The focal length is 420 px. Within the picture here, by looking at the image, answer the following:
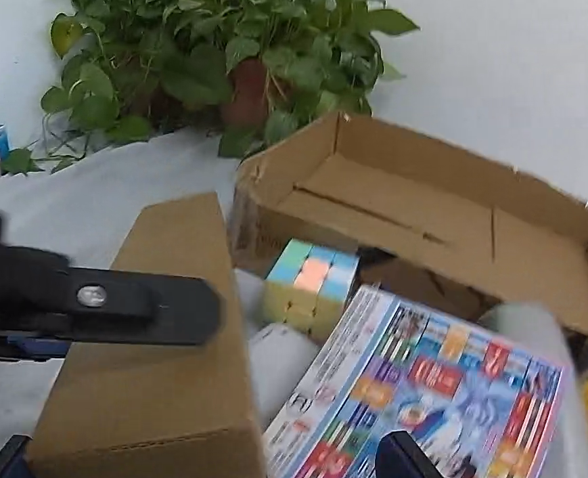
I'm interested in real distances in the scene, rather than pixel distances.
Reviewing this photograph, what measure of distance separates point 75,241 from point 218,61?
369 mm

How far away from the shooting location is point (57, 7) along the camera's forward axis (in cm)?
57.4

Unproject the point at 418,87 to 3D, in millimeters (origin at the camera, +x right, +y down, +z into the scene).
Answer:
(233, -278, 701)

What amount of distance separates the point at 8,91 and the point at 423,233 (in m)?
0.653

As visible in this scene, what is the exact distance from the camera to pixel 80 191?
433mm

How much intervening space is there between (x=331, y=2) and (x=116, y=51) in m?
0.360

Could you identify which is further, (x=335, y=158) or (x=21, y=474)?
(x=335, y=158)

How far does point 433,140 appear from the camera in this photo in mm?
583

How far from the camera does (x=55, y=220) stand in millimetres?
376

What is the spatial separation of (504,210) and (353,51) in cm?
32.5

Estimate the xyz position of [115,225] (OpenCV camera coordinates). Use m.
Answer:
(-0.171, -0.017, 0.378)

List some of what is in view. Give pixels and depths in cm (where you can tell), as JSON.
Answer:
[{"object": "open cardboard box", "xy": [409, 199], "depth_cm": 53.2}, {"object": "pastel puzzle cube", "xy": [308, 279]}, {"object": "colourful flat carton", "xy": [409, 408]}, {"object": "potted green plant", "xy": [226, 43]}]

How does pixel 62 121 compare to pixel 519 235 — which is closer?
pixel 519 235

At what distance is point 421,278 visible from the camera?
31.5 centimetres

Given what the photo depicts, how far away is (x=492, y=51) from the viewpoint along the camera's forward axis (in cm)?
61.4

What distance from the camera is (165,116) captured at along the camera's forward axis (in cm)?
68.4

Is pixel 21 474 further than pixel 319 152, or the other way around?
pixel 319 152

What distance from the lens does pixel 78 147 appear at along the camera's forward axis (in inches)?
21.89
